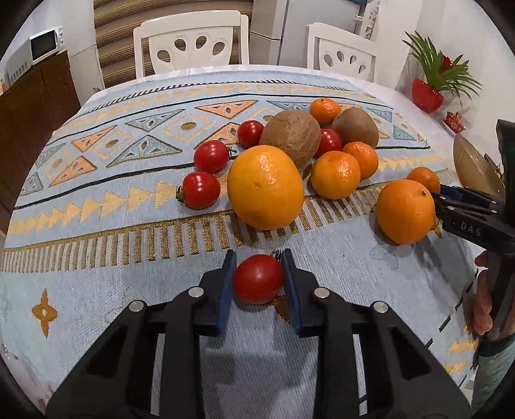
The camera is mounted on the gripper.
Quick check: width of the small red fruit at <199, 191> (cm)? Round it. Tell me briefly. Around 3 cm, I'd say.
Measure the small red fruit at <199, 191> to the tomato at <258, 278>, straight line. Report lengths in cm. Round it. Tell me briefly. I get 7 cm.
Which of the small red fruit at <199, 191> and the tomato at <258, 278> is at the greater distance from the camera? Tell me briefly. The small red fruit, I'd say.
